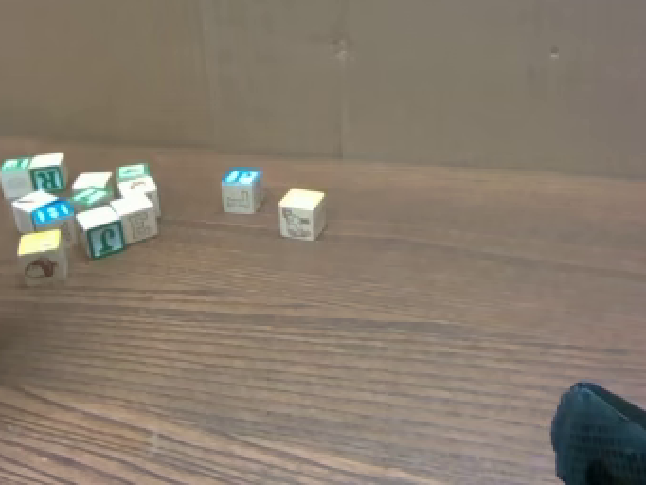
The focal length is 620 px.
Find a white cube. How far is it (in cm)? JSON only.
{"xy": [135, 207], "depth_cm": 51.3}
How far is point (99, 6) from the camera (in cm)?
68.2
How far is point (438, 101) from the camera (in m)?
0.59
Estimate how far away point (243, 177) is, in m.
0.55
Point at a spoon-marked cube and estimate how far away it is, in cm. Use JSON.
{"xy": [101, 226], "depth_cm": 49.4}
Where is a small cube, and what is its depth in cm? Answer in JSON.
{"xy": [302, 205], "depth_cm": 49.2}
